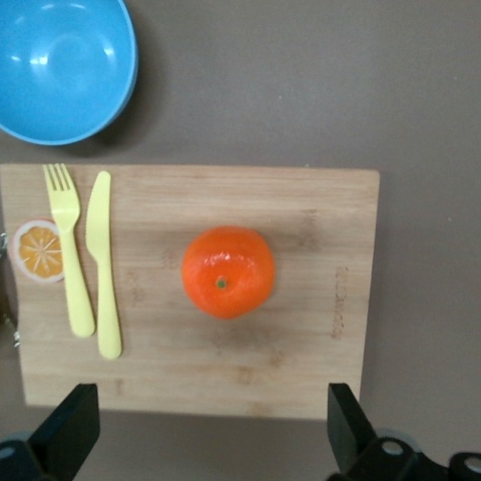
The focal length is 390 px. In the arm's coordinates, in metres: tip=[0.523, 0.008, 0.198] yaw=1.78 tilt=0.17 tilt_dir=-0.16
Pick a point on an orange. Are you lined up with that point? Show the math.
Orange: pixel (227, 263)
Going straight down, the gripper lands at: (235, 286)
Offset right in the image ≈ -0.006 m
Offset up in the image ≈ 0.017 m
Image right, in the arm's axes = (cos(yaw), sin(yaw)) = (cos(1.78), sin(1.78)) = (-0.208, 0.978)
Image up, in the arm's axes = (-sin(yaw), cos(yaw)) = (-0.978, -0.208)
Move = offset right × image right + offset up × image up = -0.006 × (-0.208, 0.978) + 0.017 × (-0.978, -0.208) = (-0.015, -0.009) m
Target = tip + move = (0.523, 0.008) + (-0.015, -0.009) = (0.508, -0.001) m
Length of the move = √((-0.015)² + (-0.009)²) = 0.017 m
Lined up (within 0.02 m)? 0.017 < 0.02, so yes
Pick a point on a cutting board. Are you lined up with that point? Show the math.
Cutting board: pixel (268, 363)
Going straight down, the gripper lands at: (235, 286)
Offset right in the image ≈ 0.024 m
Offset up in the image ≈ -0.097 m
Image right, in the arm's axes = (cos(yaw), sin(yaw)) = (cos(1.78), sin(1.78)) = (-0.208, 0.978)
Image up, in the arm's axes = (-sin(yaw), cos(yaw)) = (-0.978, -0.208)
Move = offset right × image right + offset up × image up = 0.024 × (-0.208, 0.978) + (-0.097) × (-0.978, -0.208) = (0.090, 0.044) m
Target = tip + move = (0.523, 0.008) + (0.090, 0.044) = (0.613, 0.052) m
Length of the move = √(0.090² + 0.044²) = 0.100 m
Lined up (within 0.02 m)? 0.100 ≥ 0.02, so no
